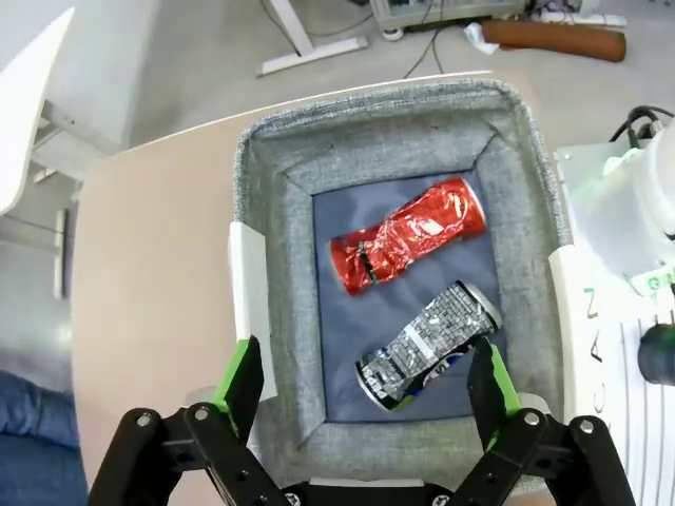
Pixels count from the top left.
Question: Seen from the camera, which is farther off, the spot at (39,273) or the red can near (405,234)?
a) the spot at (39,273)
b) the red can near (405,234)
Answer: a

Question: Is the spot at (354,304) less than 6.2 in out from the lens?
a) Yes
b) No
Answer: b

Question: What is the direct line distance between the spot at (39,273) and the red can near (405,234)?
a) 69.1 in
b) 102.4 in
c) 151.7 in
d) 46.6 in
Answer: a

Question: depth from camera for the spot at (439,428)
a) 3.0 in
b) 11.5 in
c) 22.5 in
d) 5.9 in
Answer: b

